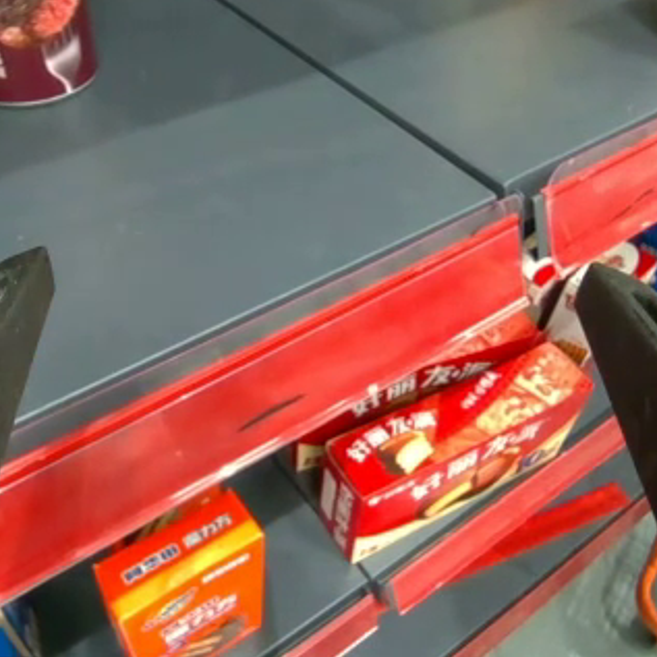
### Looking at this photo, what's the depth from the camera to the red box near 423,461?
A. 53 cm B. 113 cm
A. 53 cm

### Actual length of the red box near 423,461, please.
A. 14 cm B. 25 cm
B. 25 cm

